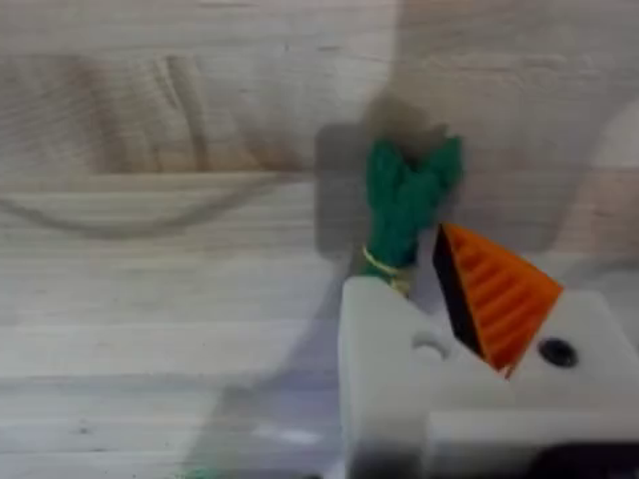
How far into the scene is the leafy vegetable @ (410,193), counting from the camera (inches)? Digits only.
7.7

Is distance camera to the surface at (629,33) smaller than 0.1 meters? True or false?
False.

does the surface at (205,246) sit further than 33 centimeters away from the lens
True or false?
False.

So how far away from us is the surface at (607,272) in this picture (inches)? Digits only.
8.9

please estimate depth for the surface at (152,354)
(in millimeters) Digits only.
257

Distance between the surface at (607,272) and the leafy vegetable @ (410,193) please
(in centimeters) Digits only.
10.8

